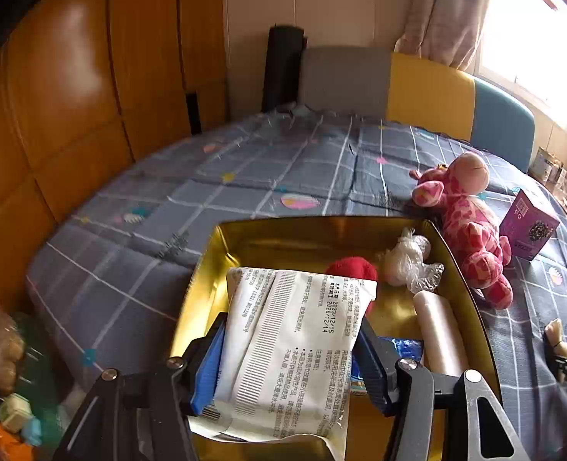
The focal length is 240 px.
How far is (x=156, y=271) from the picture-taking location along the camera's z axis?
0.962 ft

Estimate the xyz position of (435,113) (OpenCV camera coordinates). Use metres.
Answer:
(0.590, -0.486, 0.713)

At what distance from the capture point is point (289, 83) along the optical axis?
36.54 inches

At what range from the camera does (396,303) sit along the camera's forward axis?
0.236m

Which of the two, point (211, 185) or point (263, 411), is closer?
point (263, 411)

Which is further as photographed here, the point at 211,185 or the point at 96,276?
the point at 211,185

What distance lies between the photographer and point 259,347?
0.310 feet

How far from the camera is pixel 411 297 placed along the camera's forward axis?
238 mm

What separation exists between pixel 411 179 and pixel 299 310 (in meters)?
0.475

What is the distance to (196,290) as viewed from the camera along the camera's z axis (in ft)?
0.723

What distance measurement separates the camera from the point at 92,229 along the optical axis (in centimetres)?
38.4

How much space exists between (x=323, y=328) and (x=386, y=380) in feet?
0.140

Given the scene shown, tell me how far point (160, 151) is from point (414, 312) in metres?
0.780

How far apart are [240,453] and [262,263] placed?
0.711 ft

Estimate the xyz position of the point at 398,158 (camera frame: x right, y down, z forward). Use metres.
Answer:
(0.297, -0.194, 0.546)

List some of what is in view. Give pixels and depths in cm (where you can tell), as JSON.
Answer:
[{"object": "blue packet", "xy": [405, 347], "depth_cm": 16.6}, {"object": "white roll", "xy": [440, 332], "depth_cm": 16.1}, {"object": "crumpled clear bag", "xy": [407, 260]}, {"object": "white printed soft packet", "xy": [292, 351], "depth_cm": 9.3}, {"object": "gold tin box", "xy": [200, 289], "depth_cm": 22.8}]

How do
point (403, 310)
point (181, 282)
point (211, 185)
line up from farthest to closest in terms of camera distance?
point (211, 185)
point (181, 282)
point (403, 310)

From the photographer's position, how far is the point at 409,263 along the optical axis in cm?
22.6
